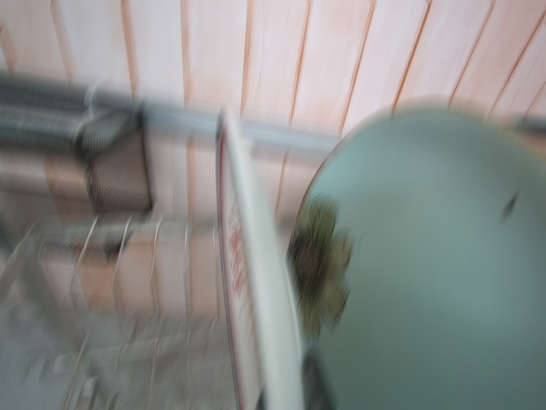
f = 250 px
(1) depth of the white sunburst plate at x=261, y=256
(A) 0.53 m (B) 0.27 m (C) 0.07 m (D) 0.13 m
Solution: C
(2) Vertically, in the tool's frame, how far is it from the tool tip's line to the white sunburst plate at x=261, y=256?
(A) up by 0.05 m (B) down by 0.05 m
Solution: A
